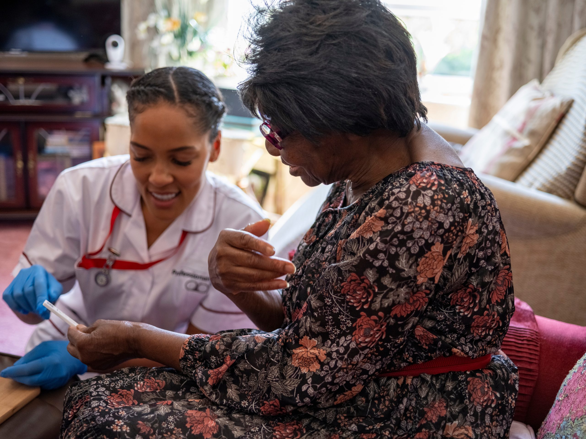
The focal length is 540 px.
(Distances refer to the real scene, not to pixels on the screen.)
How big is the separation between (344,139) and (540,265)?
4.19 ft

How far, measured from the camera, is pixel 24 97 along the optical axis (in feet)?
10.3

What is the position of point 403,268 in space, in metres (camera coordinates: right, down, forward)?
(0.16, 0.07, 0.78)

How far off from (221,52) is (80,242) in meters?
2.13

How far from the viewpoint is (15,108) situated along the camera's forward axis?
3129 mm

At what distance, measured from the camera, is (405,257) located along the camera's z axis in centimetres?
78

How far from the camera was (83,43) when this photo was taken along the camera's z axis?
3.47 meters

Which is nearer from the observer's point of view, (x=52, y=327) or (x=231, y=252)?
(x=231, y=252)

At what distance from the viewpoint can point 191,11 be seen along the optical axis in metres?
3.63

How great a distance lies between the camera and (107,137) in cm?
316

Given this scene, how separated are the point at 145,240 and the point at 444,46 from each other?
9.32ft

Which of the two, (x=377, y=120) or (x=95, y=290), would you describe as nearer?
(x=377, y=120)

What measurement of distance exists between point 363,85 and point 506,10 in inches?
109

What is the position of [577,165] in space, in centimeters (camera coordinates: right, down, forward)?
(99, -19, 188)

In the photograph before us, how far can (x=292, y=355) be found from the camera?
2.77ft

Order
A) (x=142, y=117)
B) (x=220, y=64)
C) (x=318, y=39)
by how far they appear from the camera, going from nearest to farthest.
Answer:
(x=318, y=39) < (x=142, y=117) < (x=220, y=64)

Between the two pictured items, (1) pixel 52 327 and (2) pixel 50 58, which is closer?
(1) pixel 52 327

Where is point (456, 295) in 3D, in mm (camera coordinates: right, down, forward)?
(258, 120, 852)

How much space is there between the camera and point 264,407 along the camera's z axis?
34.2 inches

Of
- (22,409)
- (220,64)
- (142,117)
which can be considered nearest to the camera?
(22,409)

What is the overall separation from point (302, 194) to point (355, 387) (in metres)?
2.91

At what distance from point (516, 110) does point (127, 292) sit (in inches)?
72.4

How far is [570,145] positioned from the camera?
1950 mm
